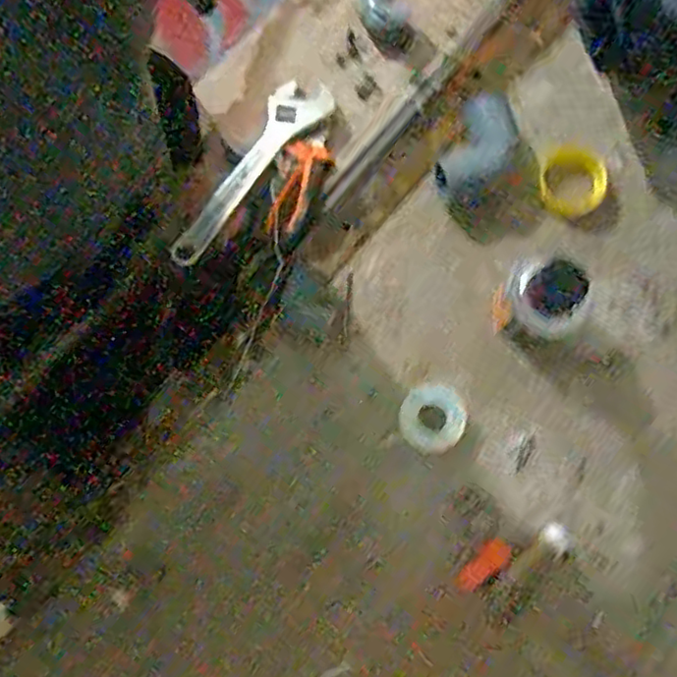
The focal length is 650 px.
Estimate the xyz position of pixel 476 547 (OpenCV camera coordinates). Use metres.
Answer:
(0.114, 0.174, 0.539)

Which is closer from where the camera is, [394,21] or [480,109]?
[480,109]

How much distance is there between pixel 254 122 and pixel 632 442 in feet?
1.621

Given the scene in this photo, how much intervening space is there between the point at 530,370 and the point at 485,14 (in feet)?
1.323

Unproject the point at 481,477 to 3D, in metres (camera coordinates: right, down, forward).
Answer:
(0.119, 0.115, 0.541)

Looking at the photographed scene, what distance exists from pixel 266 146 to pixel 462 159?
0.642ft

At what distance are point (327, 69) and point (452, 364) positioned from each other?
35.4 centimetres

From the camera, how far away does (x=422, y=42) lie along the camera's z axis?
69.1 cm

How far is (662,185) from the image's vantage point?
648 mm

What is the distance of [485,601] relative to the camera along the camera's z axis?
0.529 metres

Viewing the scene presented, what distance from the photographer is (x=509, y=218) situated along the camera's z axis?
0.587m

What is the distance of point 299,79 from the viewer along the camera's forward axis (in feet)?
2.246

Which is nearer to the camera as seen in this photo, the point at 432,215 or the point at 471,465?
the point at 471,465

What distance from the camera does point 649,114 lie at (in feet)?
1.925

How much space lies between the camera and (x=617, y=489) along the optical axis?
531mm

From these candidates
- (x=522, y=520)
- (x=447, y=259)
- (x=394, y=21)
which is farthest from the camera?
(x=394, y=21)

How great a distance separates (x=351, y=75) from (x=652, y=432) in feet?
1.521

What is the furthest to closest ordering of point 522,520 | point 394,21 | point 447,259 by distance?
1. point 394,21
2. point 447,259
3. point 522,520

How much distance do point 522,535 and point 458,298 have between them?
20.7 centimetres

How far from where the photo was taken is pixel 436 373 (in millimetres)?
566

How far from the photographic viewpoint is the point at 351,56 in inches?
27.66

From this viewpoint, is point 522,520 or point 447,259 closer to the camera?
point 522,520

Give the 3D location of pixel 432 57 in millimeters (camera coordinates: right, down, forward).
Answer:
(99, -295, 689)
